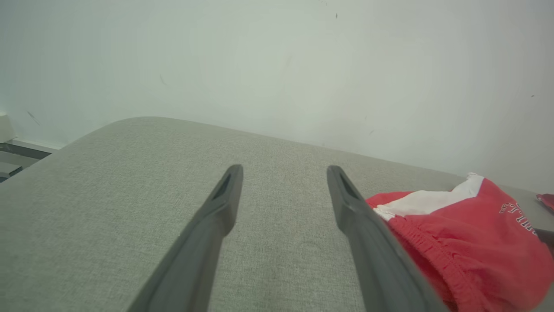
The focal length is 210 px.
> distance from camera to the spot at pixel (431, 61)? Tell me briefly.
48 cm from the camera.
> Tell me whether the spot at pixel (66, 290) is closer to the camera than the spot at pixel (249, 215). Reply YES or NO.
YES
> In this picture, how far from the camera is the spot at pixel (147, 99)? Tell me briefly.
The camera is 57 cm from the spot at pixel (147, 99).
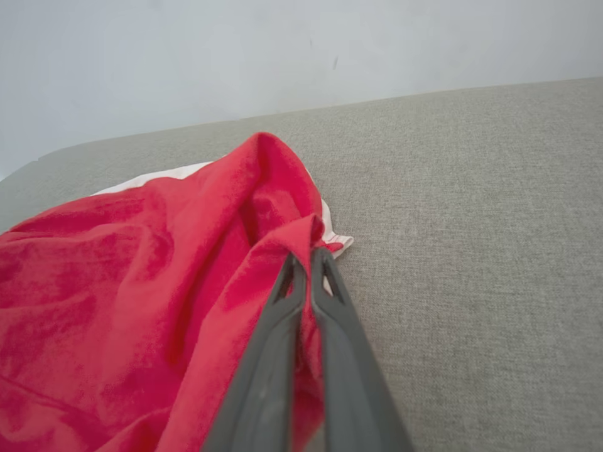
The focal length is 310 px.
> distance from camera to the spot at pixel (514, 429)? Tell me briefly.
10 cm from the camera.
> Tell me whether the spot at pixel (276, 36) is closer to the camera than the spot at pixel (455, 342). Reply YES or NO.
NO
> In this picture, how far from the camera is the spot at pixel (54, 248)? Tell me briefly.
The camera is 19 cm from the spot at pixel (54, 248).
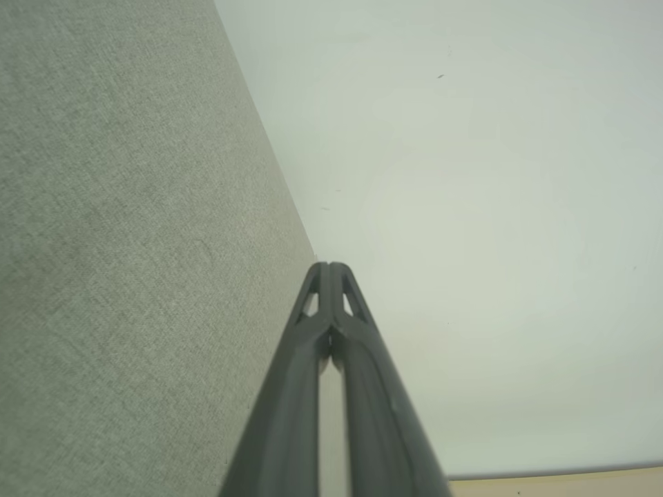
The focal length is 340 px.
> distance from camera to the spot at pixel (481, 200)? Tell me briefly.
63 cm from the camera.
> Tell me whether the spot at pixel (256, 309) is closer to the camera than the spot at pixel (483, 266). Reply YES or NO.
YES
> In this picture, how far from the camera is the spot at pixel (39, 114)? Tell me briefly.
The camera is 13 cm from the spot at pixel (39, 114).
